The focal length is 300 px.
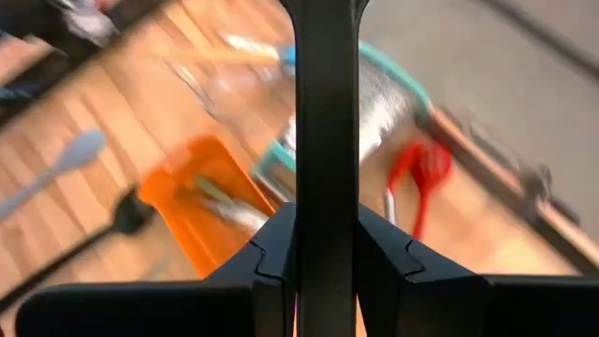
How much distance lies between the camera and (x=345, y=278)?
91 millimetres

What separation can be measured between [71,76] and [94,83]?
0.054 metres

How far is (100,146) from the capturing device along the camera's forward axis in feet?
1.812

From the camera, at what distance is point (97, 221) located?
0.515 m

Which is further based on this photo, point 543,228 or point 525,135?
point 525,135

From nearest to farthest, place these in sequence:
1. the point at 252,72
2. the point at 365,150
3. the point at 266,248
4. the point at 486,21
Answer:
the point at 266,248
the point at 365,150
the point at 252,72
the point at 486,21

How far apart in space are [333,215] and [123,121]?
58.7cm

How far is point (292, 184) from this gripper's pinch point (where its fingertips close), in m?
0.371

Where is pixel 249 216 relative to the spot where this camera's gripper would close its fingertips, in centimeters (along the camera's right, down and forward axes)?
(-7.8, 5.2, 31.5)

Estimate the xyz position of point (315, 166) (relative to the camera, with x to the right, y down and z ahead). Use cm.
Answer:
(0.5, 0.0, 9.0)

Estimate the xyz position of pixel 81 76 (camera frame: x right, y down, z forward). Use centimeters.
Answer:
(-43.1, -17.9, 60.0)

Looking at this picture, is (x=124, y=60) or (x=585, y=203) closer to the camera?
(x=124, y=60)

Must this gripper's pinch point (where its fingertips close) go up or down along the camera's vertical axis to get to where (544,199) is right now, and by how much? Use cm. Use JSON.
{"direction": "down", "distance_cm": 2.8}

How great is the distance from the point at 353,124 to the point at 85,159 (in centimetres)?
60.9

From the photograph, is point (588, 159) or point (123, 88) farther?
point (588, 159)

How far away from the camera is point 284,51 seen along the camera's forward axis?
1.703ft

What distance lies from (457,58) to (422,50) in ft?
0.547

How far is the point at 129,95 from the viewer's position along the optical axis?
1.888ft

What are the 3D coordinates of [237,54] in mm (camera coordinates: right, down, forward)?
(-113, -208, 567)

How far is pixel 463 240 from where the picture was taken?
44.4cm

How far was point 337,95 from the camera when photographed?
8.8cm

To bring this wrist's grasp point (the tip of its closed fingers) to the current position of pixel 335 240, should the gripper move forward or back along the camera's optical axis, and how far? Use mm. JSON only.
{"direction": "back", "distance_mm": 19}

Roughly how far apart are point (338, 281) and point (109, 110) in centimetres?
62.0

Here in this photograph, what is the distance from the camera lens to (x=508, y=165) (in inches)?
17.66

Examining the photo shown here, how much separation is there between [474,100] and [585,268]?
1154 mm

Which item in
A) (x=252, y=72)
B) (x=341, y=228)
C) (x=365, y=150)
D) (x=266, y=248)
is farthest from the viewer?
(x=252, y=72)

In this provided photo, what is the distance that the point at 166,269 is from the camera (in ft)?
1.581
